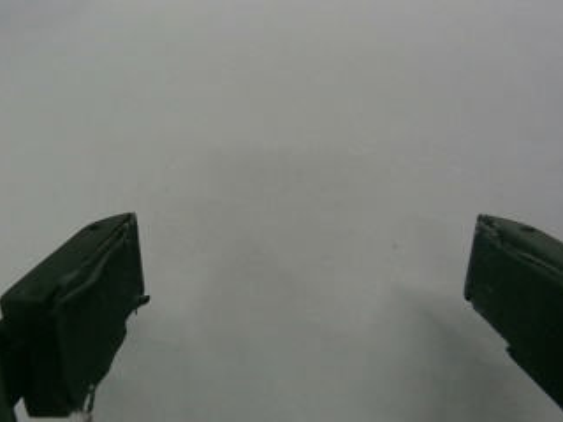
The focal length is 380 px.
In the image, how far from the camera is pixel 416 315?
0.11 m

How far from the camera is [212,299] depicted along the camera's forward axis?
11.7 cm

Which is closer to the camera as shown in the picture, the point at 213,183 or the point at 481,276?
the point at 481,276

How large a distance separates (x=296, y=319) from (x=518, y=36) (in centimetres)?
18.2

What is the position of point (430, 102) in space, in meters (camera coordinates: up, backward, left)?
(0.046, -0.165, -0.064)

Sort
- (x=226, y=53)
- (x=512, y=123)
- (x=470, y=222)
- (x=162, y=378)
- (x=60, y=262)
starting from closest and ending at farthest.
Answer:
(x=60, y=262) < (x=162, y=378) < (x=470, y=222) < (x=512, y=123) < (x=226, y=53)

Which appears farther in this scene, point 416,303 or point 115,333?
point 416,303

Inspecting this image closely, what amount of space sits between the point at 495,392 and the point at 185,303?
0.289 ft

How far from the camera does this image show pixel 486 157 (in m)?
0.15

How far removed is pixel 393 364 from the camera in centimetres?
10.4

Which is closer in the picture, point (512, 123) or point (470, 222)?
point (470, 222)

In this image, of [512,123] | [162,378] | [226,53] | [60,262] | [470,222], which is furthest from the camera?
[226,53]

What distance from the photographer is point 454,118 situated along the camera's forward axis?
0.16 m

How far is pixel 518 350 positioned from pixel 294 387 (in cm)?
5.4

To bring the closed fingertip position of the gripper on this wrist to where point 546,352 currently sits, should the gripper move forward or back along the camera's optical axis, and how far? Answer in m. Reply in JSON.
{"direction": "back", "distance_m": 0.043}

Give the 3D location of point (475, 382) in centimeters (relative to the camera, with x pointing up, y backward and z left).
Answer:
(-4.5, -10.1, -5.1)

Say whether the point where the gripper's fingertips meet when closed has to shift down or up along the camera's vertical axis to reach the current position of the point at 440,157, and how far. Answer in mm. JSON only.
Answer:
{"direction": "up", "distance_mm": 27}

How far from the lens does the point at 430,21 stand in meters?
0.20

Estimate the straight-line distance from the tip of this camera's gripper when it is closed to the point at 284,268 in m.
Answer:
0.02

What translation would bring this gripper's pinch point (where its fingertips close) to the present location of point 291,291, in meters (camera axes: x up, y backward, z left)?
(-0.018, -0.005, 0.003)

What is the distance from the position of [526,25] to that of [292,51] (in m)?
0.12

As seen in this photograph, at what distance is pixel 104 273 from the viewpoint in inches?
2.85

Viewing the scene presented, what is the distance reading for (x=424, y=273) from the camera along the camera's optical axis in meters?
0.12

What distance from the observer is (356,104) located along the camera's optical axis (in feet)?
0.55

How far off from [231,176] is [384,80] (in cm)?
8.6

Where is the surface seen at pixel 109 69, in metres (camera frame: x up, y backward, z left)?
(0.072, -0.191, 0.087)

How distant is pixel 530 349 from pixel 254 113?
129 millimetres
